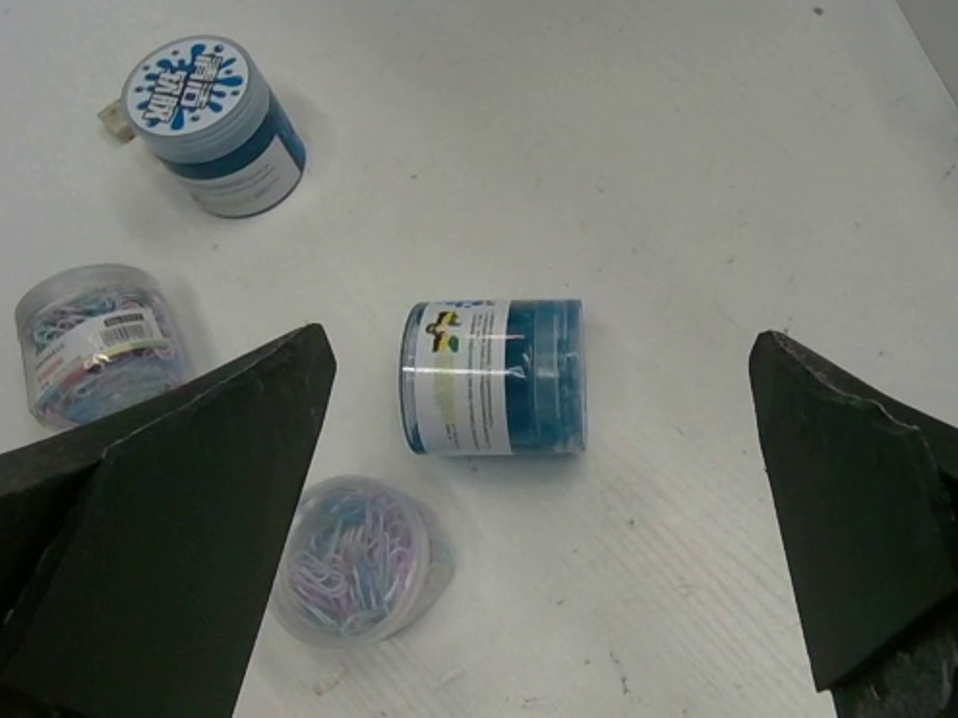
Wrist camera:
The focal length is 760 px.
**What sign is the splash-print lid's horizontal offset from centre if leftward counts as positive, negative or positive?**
positive

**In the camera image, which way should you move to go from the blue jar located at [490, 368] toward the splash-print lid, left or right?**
left

